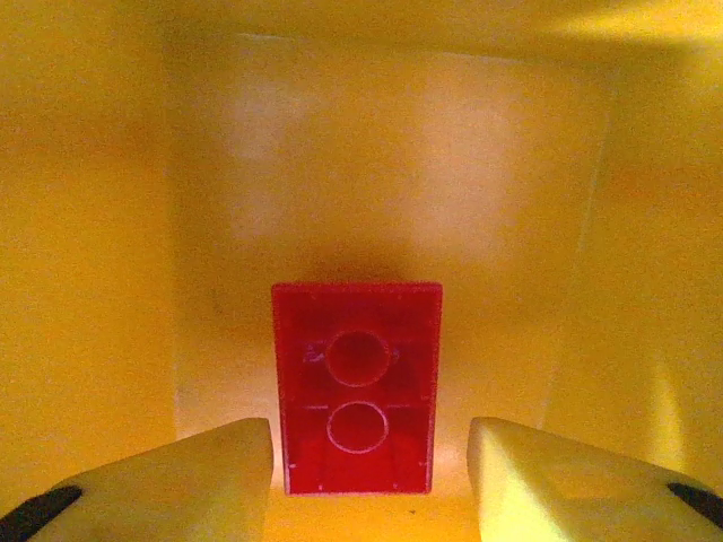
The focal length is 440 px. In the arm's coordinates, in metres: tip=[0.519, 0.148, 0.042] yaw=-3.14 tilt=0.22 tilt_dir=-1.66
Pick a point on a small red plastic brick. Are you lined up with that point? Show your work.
Small red plastic brick: pixel (358, 340)
Going straight down, the gripper lands at: (369, 433)
Offset right in the image ≈ -0.002 m
Offset up in the image ≈ 0.021 m
Image right, in the arm's axes = (cos(yaw), sin(yaw)) = (cos(-3.14), sin(-3.14)) = (-1.000, -0.002)
Image up, in the arm's axes = (-sin(yaw), cos(yaw)) = (0.002, -1.000)
Move = offset right × image right + offset up × image up = -0.002 × (-1.000, -0.002) + 0.021 × (0.002, -1.000) = (0.002, -0.021) m
New position = tip + move = (0.519, 0.148) + (0.002, -0.021) = (0.521, 0.127) m
Length of the move = √(0.002² + (-0.021)²) = 0.021 m
Lined up (within 0.02 m)? 0.021 ≥ 0.02, so no
